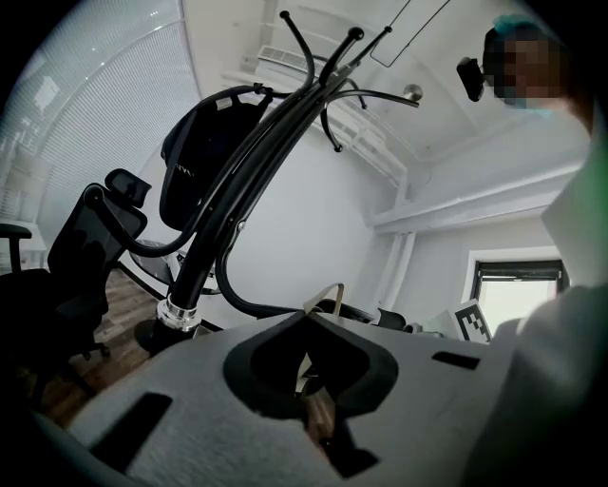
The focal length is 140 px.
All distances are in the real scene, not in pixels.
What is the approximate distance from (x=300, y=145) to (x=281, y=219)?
1.090m

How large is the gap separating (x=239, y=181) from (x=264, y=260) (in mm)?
1449

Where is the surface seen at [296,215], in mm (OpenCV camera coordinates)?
(-89, -305, 1642)

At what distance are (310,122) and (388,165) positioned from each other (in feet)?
6.659

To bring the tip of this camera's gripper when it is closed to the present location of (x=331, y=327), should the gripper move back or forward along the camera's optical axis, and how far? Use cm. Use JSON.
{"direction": "back", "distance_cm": 2.8}

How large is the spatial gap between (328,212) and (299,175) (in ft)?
1.920

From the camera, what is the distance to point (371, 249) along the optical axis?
6.117ft

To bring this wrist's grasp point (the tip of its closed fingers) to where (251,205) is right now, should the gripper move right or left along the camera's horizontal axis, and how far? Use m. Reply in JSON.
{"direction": "left", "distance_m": 0.065}

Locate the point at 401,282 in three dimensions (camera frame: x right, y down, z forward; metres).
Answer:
(1.041, 0.434, 1.346)

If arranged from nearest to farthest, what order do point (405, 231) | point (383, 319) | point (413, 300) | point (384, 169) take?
point (383, 319) → point (413, 300) → point (405, 231) → point (384, 169)

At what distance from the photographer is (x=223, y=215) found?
13.5 centimetres

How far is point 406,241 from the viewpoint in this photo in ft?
4.926

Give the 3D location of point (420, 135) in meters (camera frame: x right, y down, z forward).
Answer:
(1.612, -1.481, 1.396)

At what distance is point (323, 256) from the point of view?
66.31 inches

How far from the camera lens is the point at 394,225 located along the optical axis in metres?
1.590

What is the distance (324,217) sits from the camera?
5.650 ft

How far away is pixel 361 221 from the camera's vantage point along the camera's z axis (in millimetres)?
1853

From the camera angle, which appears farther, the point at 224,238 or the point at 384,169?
the point at 384,169

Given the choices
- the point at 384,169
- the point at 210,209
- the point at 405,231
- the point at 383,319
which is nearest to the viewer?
the point at 210,209

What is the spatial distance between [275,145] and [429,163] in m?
2.469

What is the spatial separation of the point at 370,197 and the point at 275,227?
56.04 inches

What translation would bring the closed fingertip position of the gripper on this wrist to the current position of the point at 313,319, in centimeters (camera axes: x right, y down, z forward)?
(-0.2, 0.2, -1.5)

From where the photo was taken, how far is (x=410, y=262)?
1485 mm

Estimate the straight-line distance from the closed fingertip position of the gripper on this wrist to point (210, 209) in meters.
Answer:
0.140

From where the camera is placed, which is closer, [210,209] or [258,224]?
[210,209]

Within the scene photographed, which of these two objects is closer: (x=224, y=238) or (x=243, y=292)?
(x=224, y=238)

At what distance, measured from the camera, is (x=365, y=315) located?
0.562m
